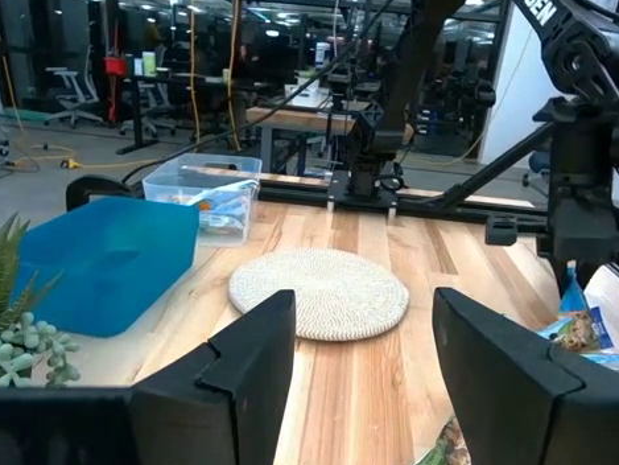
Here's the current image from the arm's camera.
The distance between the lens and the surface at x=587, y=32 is 37.7 cm.
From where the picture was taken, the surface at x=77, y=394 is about 3.6 cm away.
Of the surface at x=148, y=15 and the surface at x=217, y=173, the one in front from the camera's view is the surface at x=217, y=173.
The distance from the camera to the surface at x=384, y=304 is 45.3 cm.
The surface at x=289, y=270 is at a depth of 51.2 cm.
